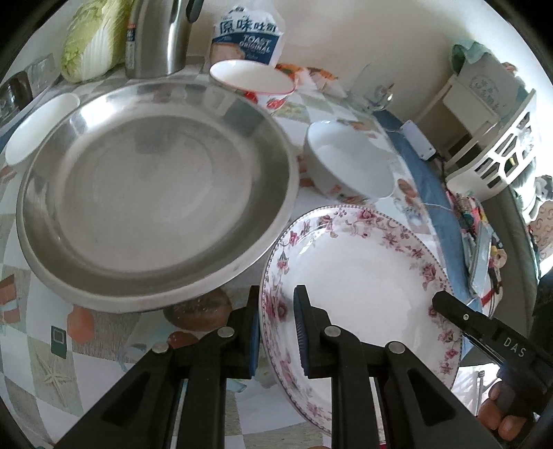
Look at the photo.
Estimate the camera's range to the spot at pixel (x=374, y=253). Use millimetres.
=> The spot at pixel (x=374, y=253) is at a depth of 187 mm.
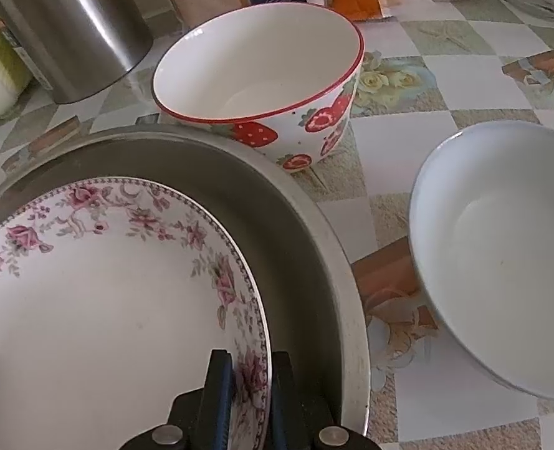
Estimate the camera's range to the spot at pixel (x=348, y=316). Use millimetres.
=> The spot at pixel (x=348, y=316) is at a depth of 108 mm.
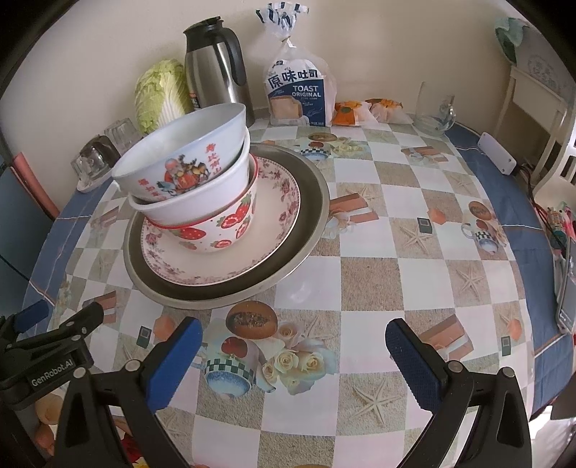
Estimate the camera's range to the spot at pixel (x=397, y=404). Use millimetres.
=> The spot at pixel (x=397, y=404) is at a depth of 151 mm.
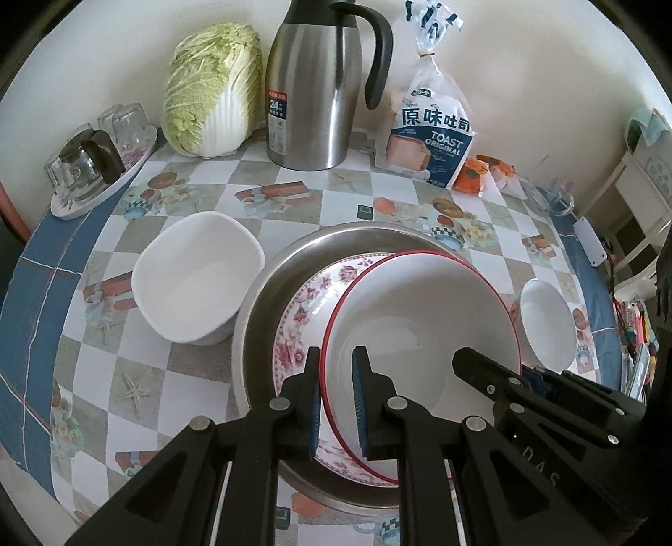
Estimate the camera's range to the spot at pixel (x=243, y=91). Use millimetres.
=> The spot at pixel (x=243, y=91) is at a depth of 245 mm.
